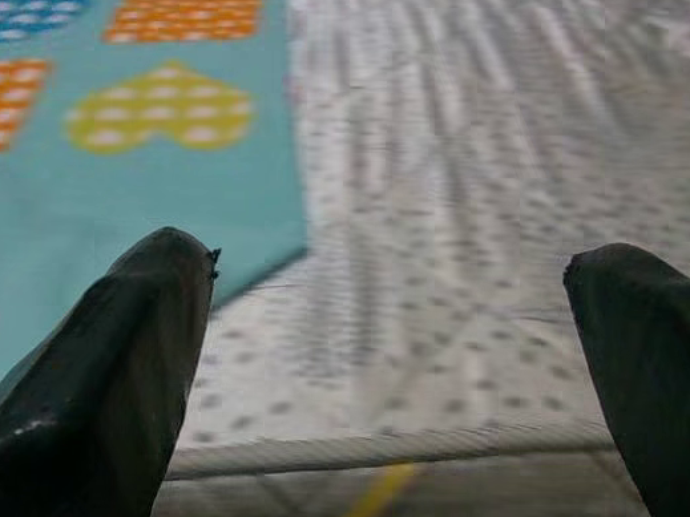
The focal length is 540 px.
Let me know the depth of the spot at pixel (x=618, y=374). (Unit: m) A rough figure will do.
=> 0.09 meters
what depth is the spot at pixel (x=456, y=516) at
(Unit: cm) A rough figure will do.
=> 25 centimeters
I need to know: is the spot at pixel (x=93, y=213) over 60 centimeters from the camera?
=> Nope
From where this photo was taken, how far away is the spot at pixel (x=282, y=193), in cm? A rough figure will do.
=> 34 centimeters
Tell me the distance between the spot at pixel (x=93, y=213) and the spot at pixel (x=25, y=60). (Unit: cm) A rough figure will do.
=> 21 centimeters
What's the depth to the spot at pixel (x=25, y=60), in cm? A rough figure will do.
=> 44 centimeters
